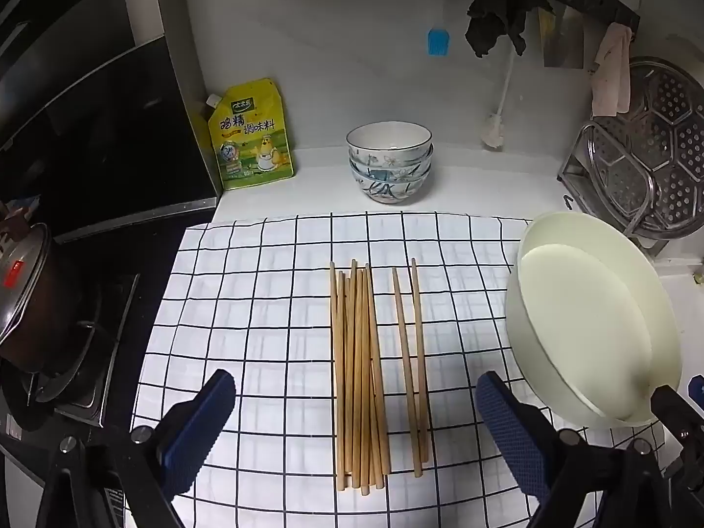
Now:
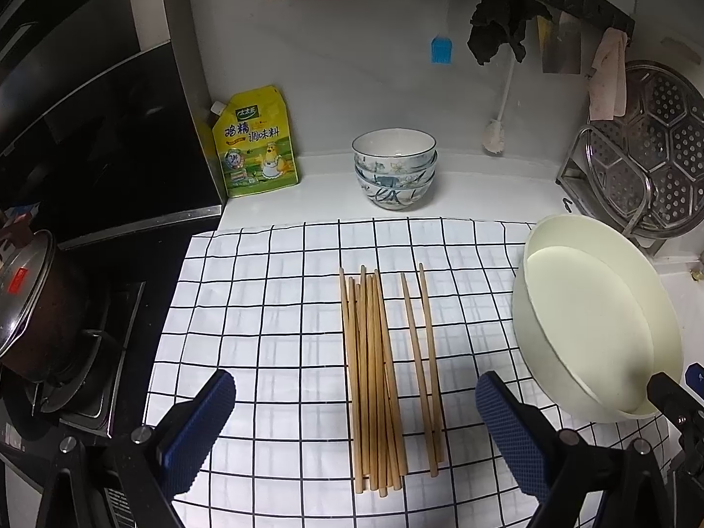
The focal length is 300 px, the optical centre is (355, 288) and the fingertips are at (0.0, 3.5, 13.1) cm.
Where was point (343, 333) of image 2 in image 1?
[331, 328]
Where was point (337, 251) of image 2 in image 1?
[329, 244]
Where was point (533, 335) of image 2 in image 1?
[525, 335]
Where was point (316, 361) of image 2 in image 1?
[303, 356]
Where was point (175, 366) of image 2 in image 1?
[164, 357]
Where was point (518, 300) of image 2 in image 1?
[511, 299]
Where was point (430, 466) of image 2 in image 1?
[414, 465]
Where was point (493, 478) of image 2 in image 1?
[479, 480]
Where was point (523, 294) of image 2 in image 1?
[515, 292]
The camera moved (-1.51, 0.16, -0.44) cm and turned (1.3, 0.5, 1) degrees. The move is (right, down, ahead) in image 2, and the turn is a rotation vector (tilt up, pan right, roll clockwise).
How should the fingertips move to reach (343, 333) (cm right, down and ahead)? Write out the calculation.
Same point in image 1: (331, 328)
Lens distortion: small
With the camera's turn undone = (331, 328) rotated by (-1.3, -0.5, -1) degrees = (329, 335)
Shift in x = 329 - 343 = -14 px
Pixels from centre = 329 - 355 = -26 px
Depth = (focal length · move right - pixels from centre · move ahead) / shift = (300 · (-1.51) - (-26) · (-0.44)) / (-14) = (-453 - 11.44) / (-14) = -464.44 / (-14) = 33.2 cm
Right of the camera = (x - centre x) · depth / focal length = (343 - 355) · 33.2 / 300 = -1.3 cm
Down from the camera = (y - centre y) · depth / focal length = (333 - 288) · 33.2 / 300 = 5.0 cm
From the fingertips = (right, down, depth) - fingertips = (-1.3, 5.0, 33.2) - (0.0, 3.5, 13.1) = (-1.3, 1.5, 20.1) cm
Between the fingers? no
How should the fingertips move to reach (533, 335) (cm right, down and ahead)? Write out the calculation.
Same point in image 1: (525, 335)
Lens distortion: too large to triangulate
Depth by eye ≈ 25.4 cm
Right of the camera ≈ 17.4 cm
Down from the camera ≈ 4.6 cm
From the fingertips = (right, down, depth) - fingertips = (17.4, 4.6, 25.4) - (0.0, 3.5, 13.1) = (17.4, 1.1, 12.3) cm
Between the fingers? no
